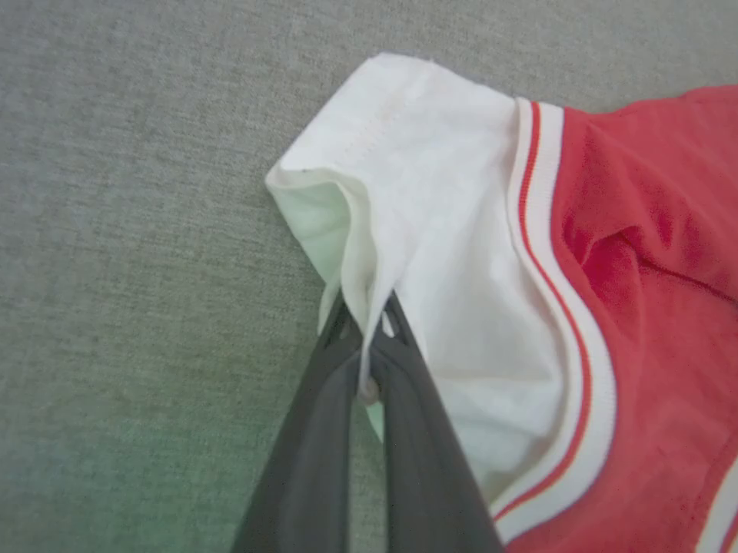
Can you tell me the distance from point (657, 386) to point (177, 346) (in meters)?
0.149

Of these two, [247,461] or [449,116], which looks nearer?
[247,461]

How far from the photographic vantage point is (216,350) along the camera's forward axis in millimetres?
97

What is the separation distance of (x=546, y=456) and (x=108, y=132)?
0.465 feet

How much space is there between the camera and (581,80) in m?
0.149

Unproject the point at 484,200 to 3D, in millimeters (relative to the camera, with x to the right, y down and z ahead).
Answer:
(36, -24, 117)

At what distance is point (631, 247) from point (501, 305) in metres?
0.057

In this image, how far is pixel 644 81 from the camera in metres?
0.161

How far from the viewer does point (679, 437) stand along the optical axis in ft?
0.411

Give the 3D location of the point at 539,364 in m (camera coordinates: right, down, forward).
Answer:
(0.044, 0.023, 0.100)

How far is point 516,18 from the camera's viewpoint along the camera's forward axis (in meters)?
0.145

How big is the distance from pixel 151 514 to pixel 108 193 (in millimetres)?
82

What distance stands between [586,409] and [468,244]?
5.3cm

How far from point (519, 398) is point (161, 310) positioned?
94 millimetres

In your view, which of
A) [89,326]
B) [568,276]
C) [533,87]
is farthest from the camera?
[533,87]

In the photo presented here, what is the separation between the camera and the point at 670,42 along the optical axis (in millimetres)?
174

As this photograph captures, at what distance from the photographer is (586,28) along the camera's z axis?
0.156 metres

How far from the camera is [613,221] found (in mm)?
121

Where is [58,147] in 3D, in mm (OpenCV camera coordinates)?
(-81, -34, 91)

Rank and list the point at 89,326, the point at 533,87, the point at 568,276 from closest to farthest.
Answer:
1. the point at 89,326
2. the point at 568,276
3. the point at 533,87

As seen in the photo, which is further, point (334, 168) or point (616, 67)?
point (616, 67)

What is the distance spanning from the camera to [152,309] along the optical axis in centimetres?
9.3
